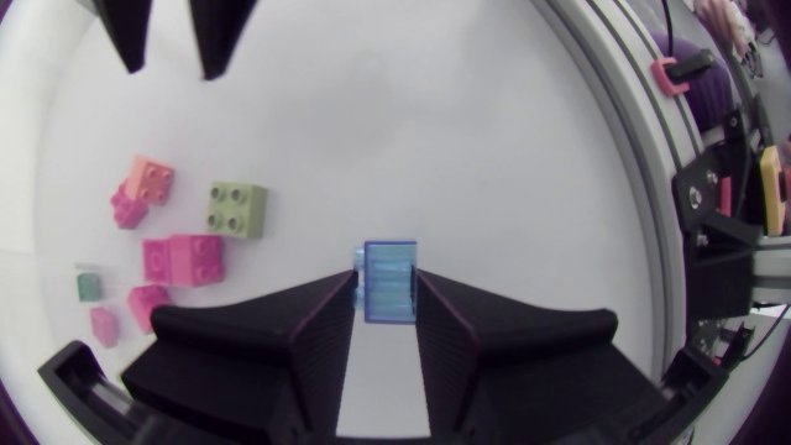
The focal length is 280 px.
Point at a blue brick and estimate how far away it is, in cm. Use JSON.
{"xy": [389, 275], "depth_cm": 10.6}
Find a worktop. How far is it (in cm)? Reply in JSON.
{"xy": [519, 173], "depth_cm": 15.1}
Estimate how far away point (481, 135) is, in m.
0.16
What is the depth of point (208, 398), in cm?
2.9
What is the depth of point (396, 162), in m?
0.16
